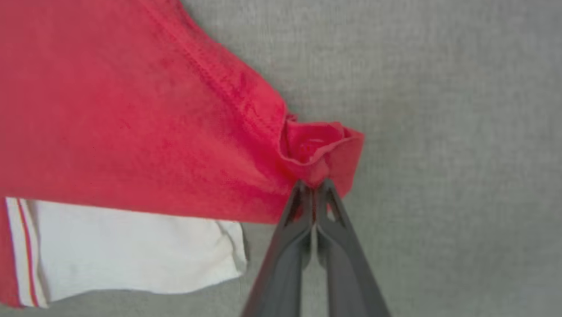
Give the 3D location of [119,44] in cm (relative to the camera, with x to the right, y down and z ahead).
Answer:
(-8.1, -5.7, 14.7)

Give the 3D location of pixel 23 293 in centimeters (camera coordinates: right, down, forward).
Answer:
(-16.2, 8.5, 17.8)

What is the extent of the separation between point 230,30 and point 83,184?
0.114 metres

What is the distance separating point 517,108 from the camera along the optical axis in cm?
12.2

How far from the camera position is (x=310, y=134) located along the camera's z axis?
0.122 metres

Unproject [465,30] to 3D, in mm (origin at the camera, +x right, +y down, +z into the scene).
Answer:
(88, -62, 124)

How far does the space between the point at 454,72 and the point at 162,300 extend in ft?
0.667

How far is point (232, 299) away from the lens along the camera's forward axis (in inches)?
6.23

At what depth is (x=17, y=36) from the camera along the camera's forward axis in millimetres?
157

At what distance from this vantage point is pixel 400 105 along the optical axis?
5.10 inches

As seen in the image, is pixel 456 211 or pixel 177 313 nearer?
pixel 456 211

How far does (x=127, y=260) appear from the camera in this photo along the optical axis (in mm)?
163

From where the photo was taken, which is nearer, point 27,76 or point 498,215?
point 498,215

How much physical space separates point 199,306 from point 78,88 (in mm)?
137

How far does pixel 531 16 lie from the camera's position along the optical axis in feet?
0.392

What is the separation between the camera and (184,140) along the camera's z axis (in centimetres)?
14.5

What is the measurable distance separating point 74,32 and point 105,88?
0.108ft

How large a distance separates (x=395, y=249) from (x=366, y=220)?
2.2cm

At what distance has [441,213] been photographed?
0.431 feet

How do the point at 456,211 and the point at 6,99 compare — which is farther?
the point at 6,99

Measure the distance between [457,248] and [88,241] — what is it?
8.12 inches
